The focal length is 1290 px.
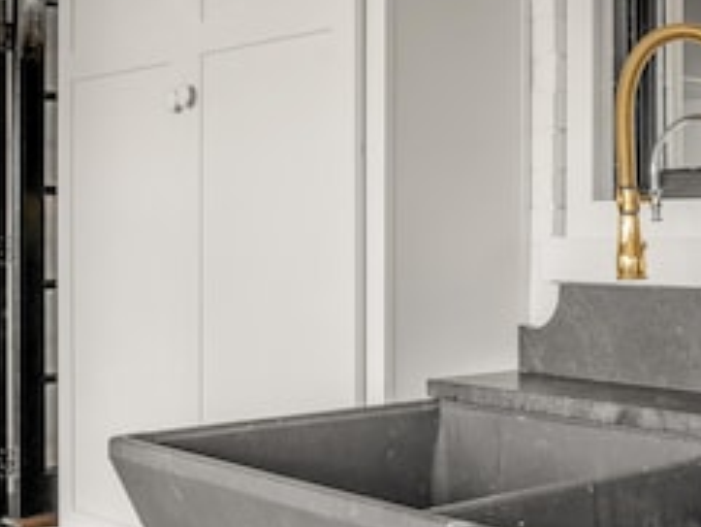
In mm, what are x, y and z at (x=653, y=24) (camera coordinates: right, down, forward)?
(571, -452, 2404)

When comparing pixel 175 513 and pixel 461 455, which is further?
pixel 461 455

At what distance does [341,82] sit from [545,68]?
403mm

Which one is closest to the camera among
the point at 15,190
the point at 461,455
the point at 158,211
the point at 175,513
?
the point at 175,513

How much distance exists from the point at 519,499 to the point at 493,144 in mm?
1040

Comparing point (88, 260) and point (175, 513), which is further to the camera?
point (88, 260)

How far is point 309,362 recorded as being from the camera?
8.07ft

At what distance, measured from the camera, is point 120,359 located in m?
3.06

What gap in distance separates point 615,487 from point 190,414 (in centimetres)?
135

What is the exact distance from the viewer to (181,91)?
281 centimetres

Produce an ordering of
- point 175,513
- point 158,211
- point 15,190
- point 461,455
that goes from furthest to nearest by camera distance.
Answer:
point 15,190, point 158,211, point 461,455, point 175,513

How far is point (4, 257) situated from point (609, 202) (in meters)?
3.38

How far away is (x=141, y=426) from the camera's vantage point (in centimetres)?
299

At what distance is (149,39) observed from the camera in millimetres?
2955

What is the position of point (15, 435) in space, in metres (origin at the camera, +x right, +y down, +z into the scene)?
(-1.27, 0.66, 5.22)

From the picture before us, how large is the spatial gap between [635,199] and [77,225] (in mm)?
1755

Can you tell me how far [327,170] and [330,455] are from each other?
56 cm

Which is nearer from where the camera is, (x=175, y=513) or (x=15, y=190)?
(x=175, y=513)

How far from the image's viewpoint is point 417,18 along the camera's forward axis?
7.66 ft

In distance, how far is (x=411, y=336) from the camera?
2328mm

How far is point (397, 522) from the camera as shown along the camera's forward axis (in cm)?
135

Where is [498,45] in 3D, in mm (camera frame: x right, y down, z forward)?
(283, -415, 2455)

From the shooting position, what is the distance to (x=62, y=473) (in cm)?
331
